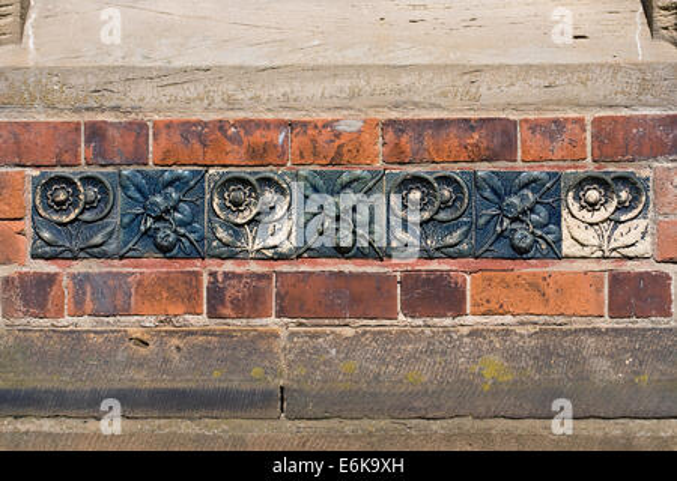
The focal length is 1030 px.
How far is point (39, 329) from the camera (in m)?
1.754
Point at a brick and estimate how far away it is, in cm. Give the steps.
Position in the image: (449, 140)
Edge pixels: (384, 142), (516, 139)
Size in pixels = √((516 - 384)² + (142 - 139)²) = 132 px
True size ≈ 22.6 cm
Depth = focal length × true size / size in pixels = 1030 × 22.6 / 132 = 176.3 cm
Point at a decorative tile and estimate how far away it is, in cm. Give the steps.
Position in the image: (518, 214)
Edge pixels: (501, 172), (534, 257)
Size in pixels = √((534 - 501)² + (257 - 172)²) = 91 px
True size ≈ 15.7 cm
Depth = focal length × true size / size in pixels = 1030 × 15.7 / 91 = 177.7 cm
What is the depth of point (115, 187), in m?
1.762
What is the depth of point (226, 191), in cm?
175.9
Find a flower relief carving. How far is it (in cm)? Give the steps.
Position in the image: (607, 215)
Edge pixels: (566, 175), (646, 256)
Size in pixels = √((646 - 566)² + (256 - 175)²) = 114 px
True size ≈ 19.3 cm
Depth = focal length × true size / size in pixels = 1030 × 19.3 / 114 = 174.4 cm
